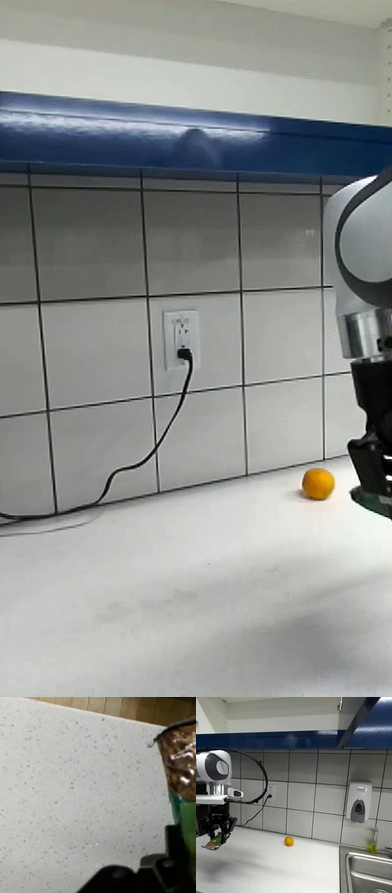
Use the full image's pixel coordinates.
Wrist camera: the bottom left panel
closer to camera: the spot at pixel (x=185, y=762) or the spot at pixel (x=136, y=716)? spot at pixel (x=185, y=762)
closer to camera: the spot at pixel (x=136, y=827) or the spot at pixel (x=168, y=764)? spot at pixel (x=168, y=764)
closer to camera: the spot at pixel (x=182, y=810) or the spot at pixel (x=24, y=864)? spot at pixel (x=182, y=810)
depth from camera for the spot at pixel (x=129, y=846)
(Unit: inches) Number only. 13.9
How far do you reckon the spot at pixel (x=129, y=846) is from the spot at pixel (x=168, y=764) in inches? Number only. 8.5
Work out how far the spot at pixel (x=24, y=864) is from the spot at pixel (x=136, y=827). (Unit: inches) Number only. 5.1
How far is it from the spot at pixel (x=185, y=762) over to the spot at pixel (x=182, y=810) in inches? Number only. 0.8
